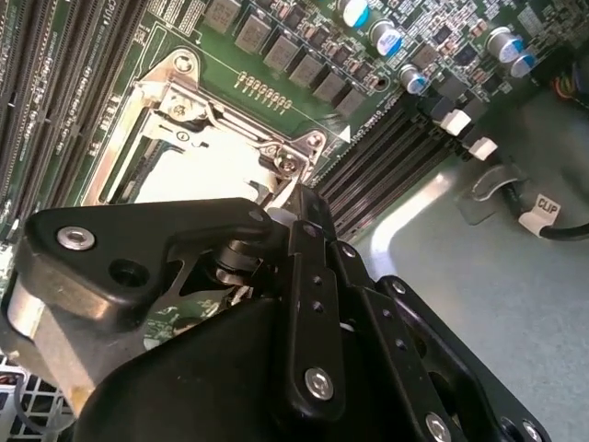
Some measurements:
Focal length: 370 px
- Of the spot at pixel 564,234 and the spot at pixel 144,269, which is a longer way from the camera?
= spot at pixel 564,234
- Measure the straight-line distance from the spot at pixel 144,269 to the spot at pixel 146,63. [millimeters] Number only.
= 77
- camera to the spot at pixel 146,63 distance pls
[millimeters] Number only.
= 116
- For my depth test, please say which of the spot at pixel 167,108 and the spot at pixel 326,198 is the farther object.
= spot at pixel 326,198
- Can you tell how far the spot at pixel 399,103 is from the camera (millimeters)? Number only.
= 138
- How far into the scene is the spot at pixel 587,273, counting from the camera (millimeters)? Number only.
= 117
